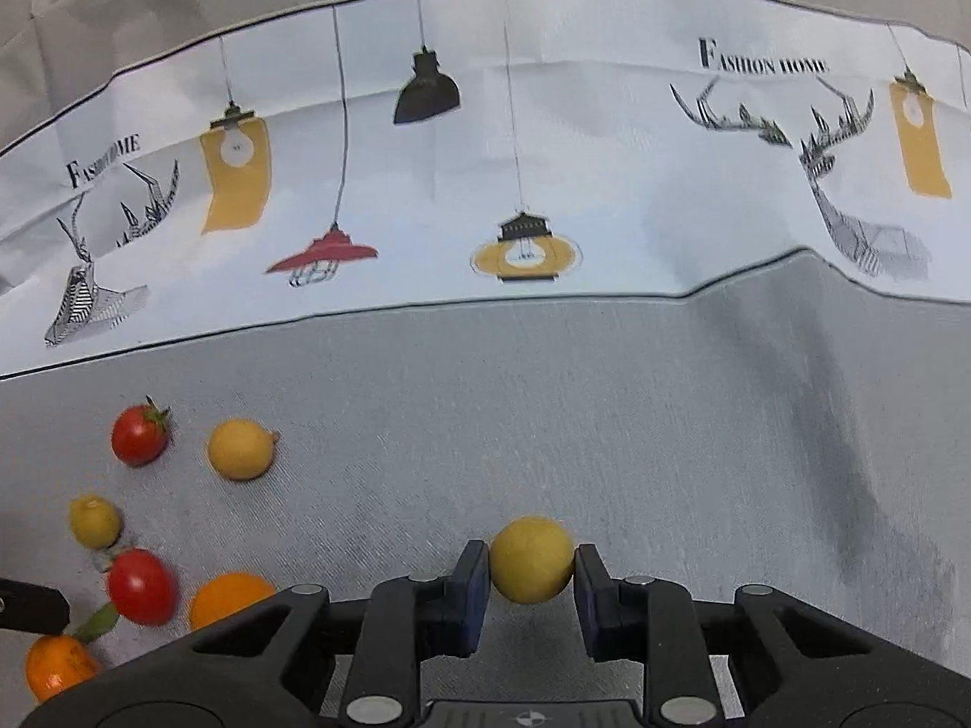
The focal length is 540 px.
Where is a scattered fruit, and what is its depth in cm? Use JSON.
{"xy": [531, 553], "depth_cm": 13.5}
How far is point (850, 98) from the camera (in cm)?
33.3
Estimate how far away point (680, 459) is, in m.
0.211
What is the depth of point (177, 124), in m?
0.321
